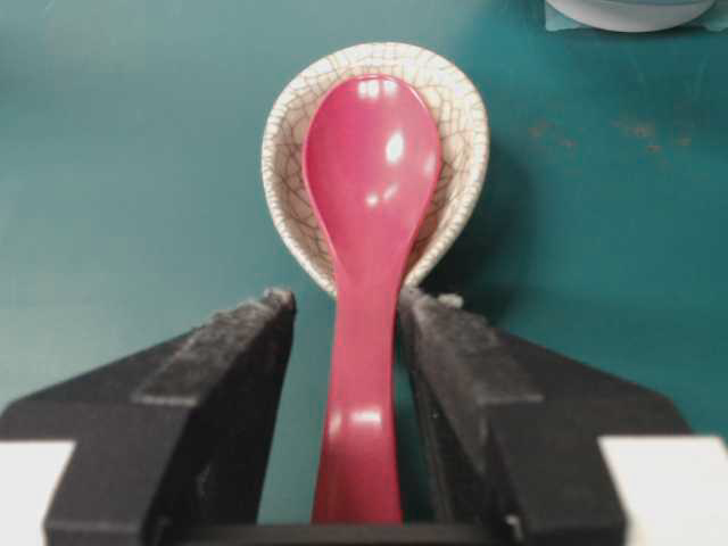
<question>Which is closer to where the photo was taken from, the surface at (x=362, y=18) or the surface at (x=595, y=352)?
A) the surface at (x=362, y=18)
B) the surface at (x=595, y=352)</question>
<answer>B)</answer>
<question>Judging from the image, how far is the surface at (x=439, y=174) from the surface at (x=530, y=217)?
A) 6.7 centimetres
B) 3.5 centimetres</question>
<answer>B)</answer>
<question>Q: distance between the surface at (x=214, y=133) and the surface at (x=362, y=18)?
A) 4.3 centimetres
B) 2.5 centimetres
C) 7.4 centimetres</question>
<answer>C)</answer>
<question>Please give distance of the surface at (x=601, y=30) from the surface at (x=687, y=382).
A) 2.9 centimetres
B) 6.3 centimetres
C) 29.0 centimetres
D) 13.5 centimetres</question>
<answer>D)</answer>
